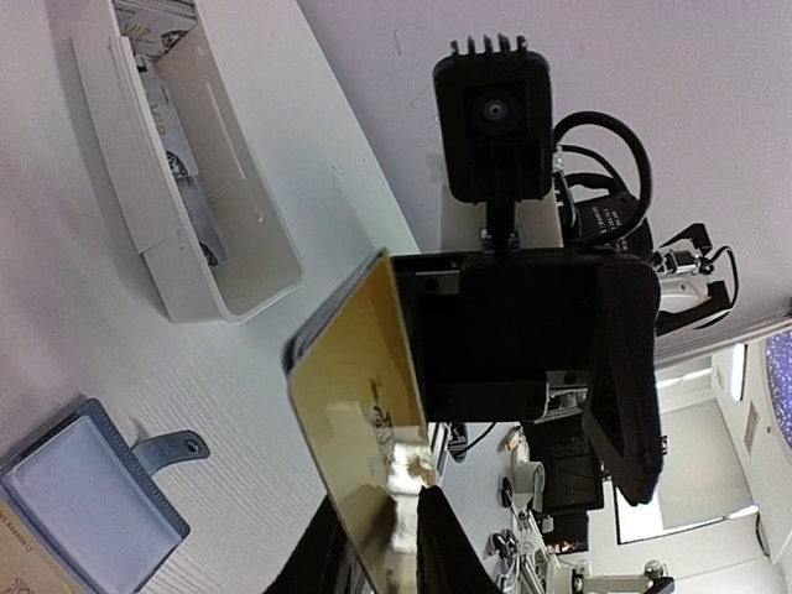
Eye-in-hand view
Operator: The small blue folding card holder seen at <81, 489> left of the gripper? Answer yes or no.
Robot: yes
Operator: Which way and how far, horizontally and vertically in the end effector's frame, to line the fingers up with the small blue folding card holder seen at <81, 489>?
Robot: It's 15.8 centimeters left and 7.7 centimeters down in the gripper's frame.
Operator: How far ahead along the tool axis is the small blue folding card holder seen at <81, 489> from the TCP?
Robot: Roughly 4.2 centimeters ahead of the tips.
